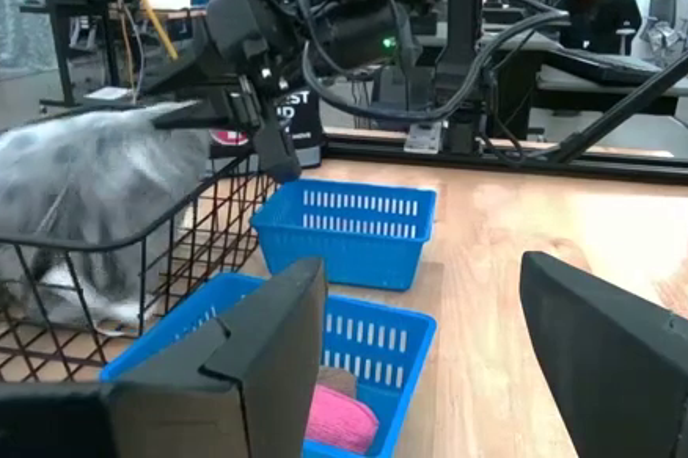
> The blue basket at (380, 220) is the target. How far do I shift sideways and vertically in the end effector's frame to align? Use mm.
Left 7 mm; down 153 mm.
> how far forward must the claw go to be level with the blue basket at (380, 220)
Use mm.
365 mm.
